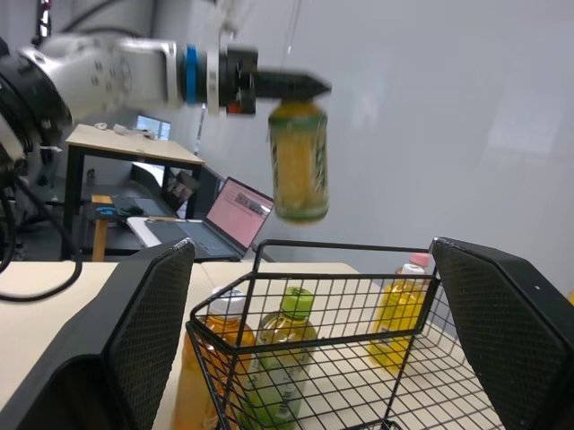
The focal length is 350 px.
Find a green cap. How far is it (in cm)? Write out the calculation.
Pixel: (298, 299)
Edges: (282, 298), (311, 307)
Span in pixels = sqrt((311 - 282)^2 + (307 - 298)^2) = 30 px
True span: about 2.8 cm
Distance = focal length * true span / span in pixels = 350 * 2.8 / 30 = 32.7 cm
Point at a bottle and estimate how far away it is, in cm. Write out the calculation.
Pixel: (298, 123)
Edges: (297, 102), (300, 222)
Span in pixels = sqrt((300 - 297)^2 + (222 - 102)^2) = 120 px
True span: about 11.1 cm
Distance = focal length * true span / span in pixels = 350 * 11.1 / 120 = 32.4 cm
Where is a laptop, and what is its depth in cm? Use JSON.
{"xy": [224, 236], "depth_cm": 110.5}
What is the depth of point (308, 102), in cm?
31.8
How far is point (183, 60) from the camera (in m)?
0.299
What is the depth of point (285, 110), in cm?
31.3
